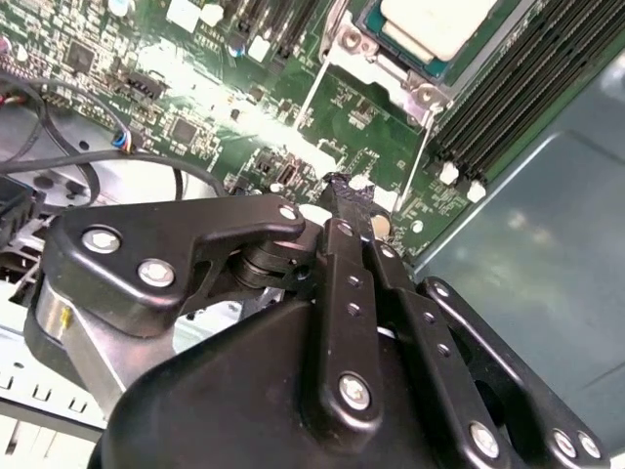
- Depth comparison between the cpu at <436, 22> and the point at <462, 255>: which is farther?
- The point at <462, 255>.
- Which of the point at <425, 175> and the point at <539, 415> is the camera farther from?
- The point at <425, 175>.
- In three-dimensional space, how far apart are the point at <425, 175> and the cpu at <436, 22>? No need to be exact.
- 8 cm.
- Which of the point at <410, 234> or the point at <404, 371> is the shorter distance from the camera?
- The point at <404, 371>.
